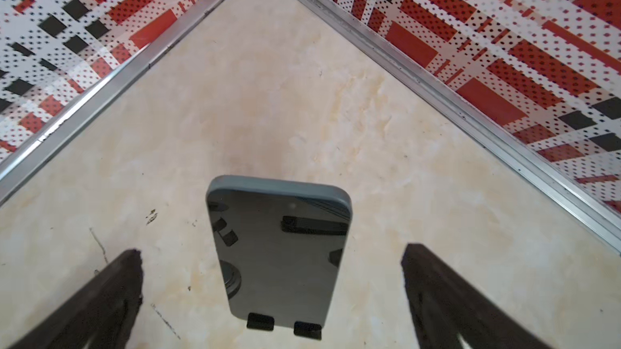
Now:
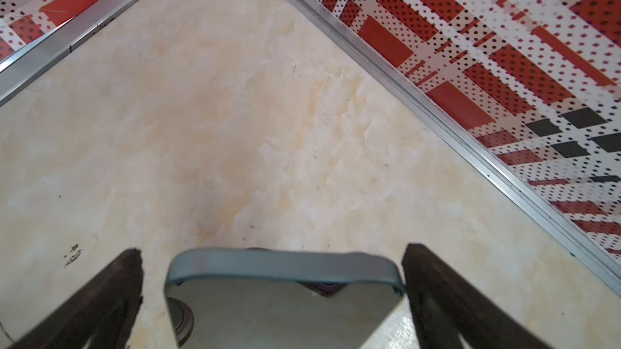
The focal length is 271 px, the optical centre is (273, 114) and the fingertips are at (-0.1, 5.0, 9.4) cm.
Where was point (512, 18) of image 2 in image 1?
[521, 15]
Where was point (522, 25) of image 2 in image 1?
[532, 20]
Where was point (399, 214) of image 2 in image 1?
[416, 200]
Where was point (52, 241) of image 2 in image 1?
[138, 205]
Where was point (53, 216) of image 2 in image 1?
[138, 188]
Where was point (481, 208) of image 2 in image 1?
[506, 199]
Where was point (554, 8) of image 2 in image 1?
[558, 3]
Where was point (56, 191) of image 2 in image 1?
[140, 170]
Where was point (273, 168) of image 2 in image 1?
[302, 156]
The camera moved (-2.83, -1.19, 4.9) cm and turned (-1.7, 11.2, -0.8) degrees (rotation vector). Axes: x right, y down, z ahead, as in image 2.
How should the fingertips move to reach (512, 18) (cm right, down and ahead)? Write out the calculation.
Same point in image 1: (521, 15)
Lens distortion: small
With the camera's turn undone = (521, 15) rotated by (1.7, -11.2, 0.8) degrees = (441, 23)
Disparity in x = 441 − 512 = -71 px
Pixels from centre = 441 − 273 = 168 px
Depth = (focal length × move right − pixels from centre × move ahead) / disparity = (271 × (-2.83) − 168 × 4.9) / (-71) = (-766.93 − 823.2) / (-71) = -1590.13 / (-71) = 22.4 cm
Right of the camera ≈ 19.8 cm
Down from the camera ≈ -7.5 cm
From the fingertips = (right, down, depth) − fingertips = (19.8, -7.5, 22.4) − (-0.1, 5.0, 9.4) = (19.9, -12.5, 13.0) cm
If I closed now, would that point be between the fingertips? no
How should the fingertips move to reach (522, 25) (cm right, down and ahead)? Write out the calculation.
Same point in image 1: (532, 20)
Lens distortion: small
With the camera's turn undone = (532, 20) rotated by (1.7, -11.2, 0.8) degrees = (449, 28)
Disparity in x = 449 − 522 = -73 px
Pixels from centre = 449 − 273 = 176 px
Depth = (focal length × move right − pixels from centre × move ahead) / disparity = (271 × (-2.83) − 176 × 4.9) / (-73) = (-766.93 − 862.4) / (-73) = -1629.33 / (-73) = 22.3 cm
Right of the camera ≈ 20.5 cm
Down from the camera ≈ -6.9 cm
From the fingertips = (right, down, depth) − fingertips = (20.5, -6.9, 22.3) − (-0.1, 5.0, 9.4) = (20.6, -11.9, 12.9) cm
If I closed now, would that point be between the fingertips? no
